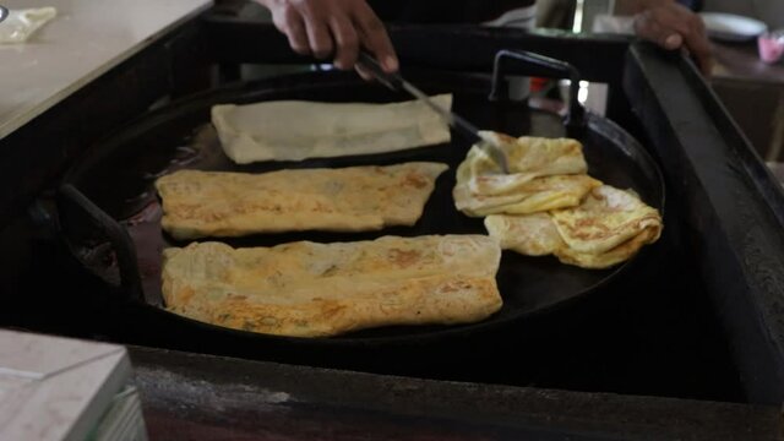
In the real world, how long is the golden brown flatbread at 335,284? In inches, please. 11.4in
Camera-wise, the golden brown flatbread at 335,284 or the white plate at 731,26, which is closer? The golden brown flatbread
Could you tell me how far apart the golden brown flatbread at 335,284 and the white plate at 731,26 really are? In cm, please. 161.1cm
